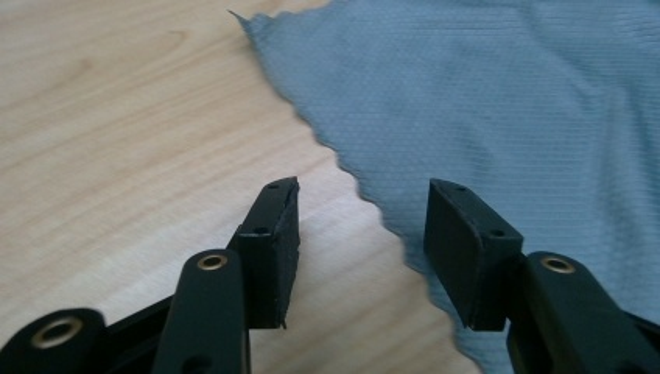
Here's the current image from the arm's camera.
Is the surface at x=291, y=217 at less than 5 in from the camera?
Yes
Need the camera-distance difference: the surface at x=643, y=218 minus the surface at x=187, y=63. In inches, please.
-1.3 in
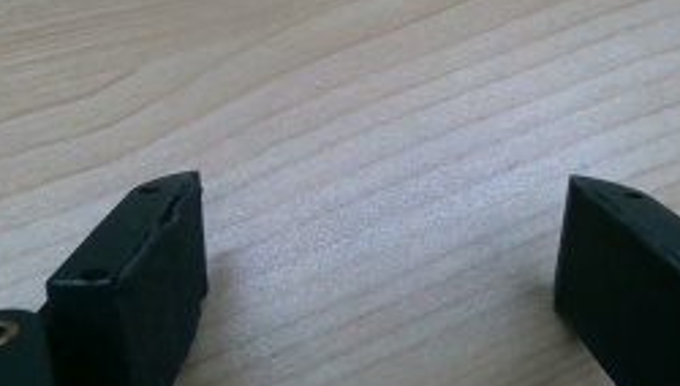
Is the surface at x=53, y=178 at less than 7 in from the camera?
Yes
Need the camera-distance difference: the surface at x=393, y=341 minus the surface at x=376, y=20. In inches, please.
-1.5 in
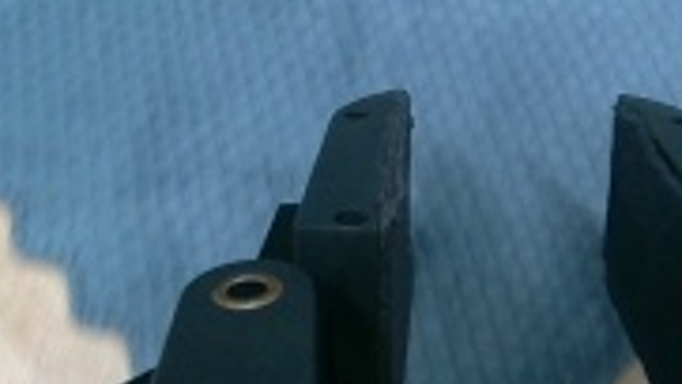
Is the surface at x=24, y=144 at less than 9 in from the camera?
Yes
